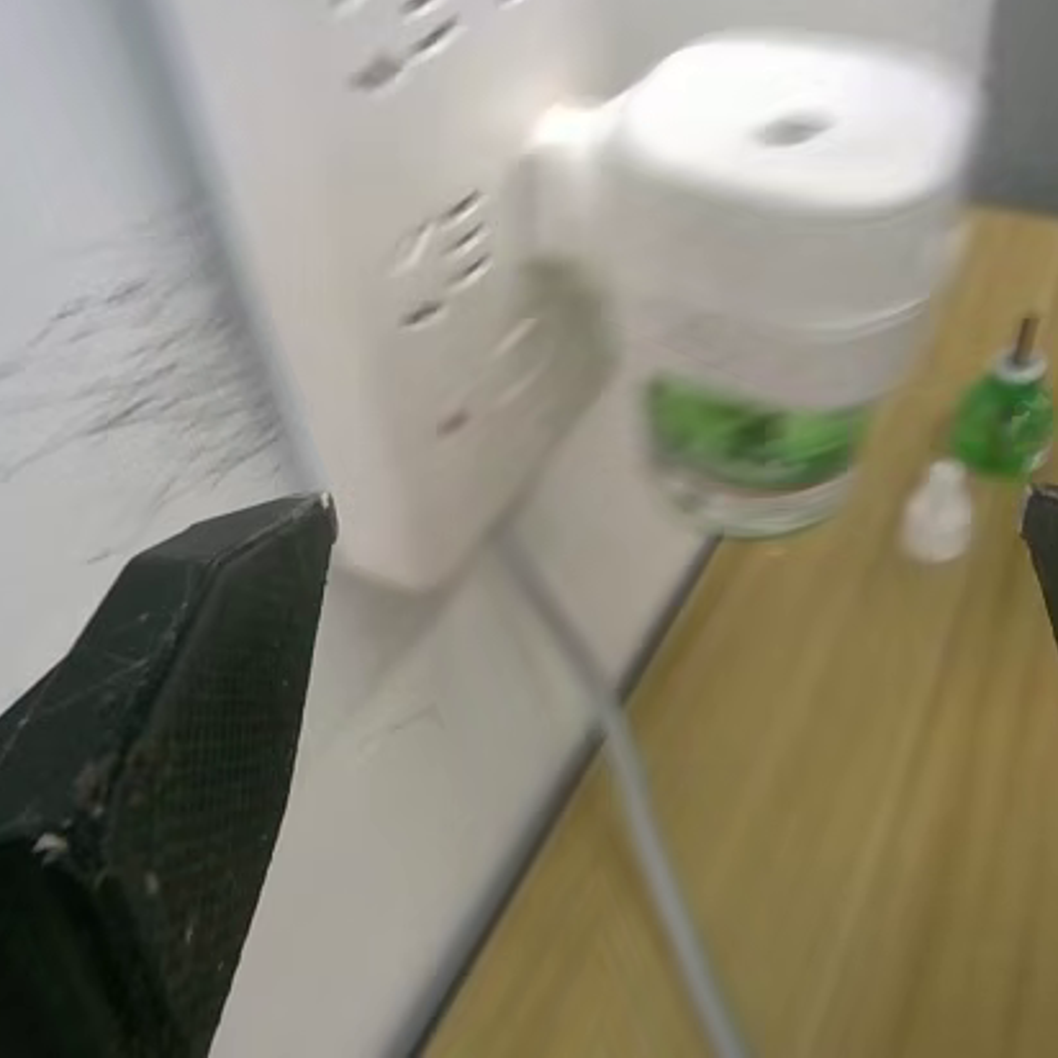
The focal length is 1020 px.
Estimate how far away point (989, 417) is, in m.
0.456
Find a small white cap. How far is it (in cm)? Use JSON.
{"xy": [938, 514], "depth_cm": 41.9}
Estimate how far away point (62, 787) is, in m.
0.058
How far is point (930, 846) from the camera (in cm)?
32.9
